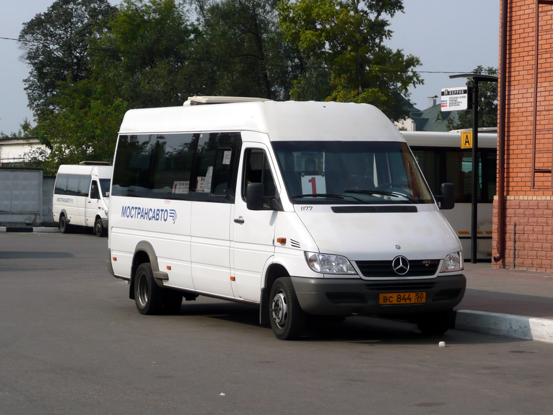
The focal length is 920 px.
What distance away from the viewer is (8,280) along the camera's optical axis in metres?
16.5

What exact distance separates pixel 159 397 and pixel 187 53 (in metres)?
55.7

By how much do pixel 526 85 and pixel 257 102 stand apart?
28.5 ft

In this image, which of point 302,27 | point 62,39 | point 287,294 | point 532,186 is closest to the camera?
point 287,294

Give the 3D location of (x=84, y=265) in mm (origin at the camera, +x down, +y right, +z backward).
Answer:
(1275, -4256, -20297)

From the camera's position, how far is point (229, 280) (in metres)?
10.5

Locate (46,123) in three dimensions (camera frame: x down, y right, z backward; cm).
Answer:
(-425, -1164, -4638)

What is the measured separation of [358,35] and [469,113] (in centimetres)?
2477

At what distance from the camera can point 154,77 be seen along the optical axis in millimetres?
59656

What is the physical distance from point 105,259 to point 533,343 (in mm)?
14056

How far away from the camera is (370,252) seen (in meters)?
9.17

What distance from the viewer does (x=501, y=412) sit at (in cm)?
632

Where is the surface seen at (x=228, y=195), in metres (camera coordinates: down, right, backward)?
(-0.14, -0.56, -10.60)

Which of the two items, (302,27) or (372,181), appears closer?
(372,181)

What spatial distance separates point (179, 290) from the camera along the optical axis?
11.6m

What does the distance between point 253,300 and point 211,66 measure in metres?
51.8

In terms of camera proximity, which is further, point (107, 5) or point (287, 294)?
point (107, 5)

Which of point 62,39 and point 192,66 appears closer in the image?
point 192,66

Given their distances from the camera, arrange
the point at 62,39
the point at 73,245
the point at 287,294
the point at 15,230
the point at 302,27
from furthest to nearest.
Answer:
the point at 62,39 > the point at 302,27 > the point at 15,230 > the point at 73,245 > the point at 287,294

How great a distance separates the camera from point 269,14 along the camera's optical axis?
6062 cm

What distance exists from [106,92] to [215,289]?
54963 mm

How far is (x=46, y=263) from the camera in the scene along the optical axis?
20609 millimetres

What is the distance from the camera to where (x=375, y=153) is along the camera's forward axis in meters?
10.4
